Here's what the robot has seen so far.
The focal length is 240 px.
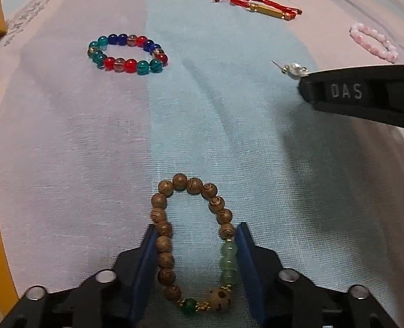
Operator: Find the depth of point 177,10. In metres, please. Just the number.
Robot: 0.228
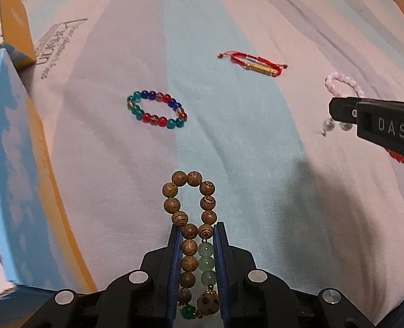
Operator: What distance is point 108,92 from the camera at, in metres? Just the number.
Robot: 0.287
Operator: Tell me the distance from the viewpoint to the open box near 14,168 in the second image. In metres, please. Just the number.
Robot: 0.122
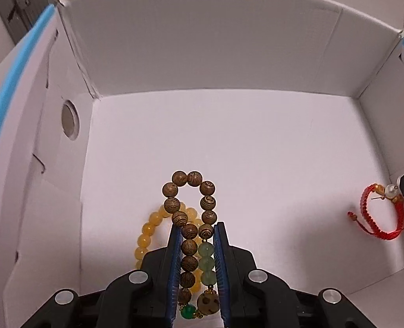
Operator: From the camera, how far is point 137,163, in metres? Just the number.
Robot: 0.205
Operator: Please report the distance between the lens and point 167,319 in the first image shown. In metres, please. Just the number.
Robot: 0.095
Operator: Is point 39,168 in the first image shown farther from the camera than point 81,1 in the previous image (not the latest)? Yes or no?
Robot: No.
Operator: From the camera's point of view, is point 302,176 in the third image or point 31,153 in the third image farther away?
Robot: point 302,176 in the third image
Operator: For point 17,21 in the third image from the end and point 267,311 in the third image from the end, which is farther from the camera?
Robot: point 17,21 in the third image from the end
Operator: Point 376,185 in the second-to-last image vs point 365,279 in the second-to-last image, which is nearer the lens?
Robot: point 365,279 in the second-to-last image
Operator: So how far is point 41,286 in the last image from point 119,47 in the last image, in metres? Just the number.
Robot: 0.191
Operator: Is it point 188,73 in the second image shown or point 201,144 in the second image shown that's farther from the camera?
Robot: point 188,73 in the second image shown
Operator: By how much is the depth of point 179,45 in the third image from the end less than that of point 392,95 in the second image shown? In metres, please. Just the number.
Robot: 0.167
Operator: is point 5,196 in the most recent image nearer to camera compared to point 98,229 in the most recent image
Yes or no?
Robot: Yes.
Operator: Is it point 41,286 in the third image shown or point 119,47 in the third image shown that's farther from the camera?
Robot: point 119,47 in the third image shown
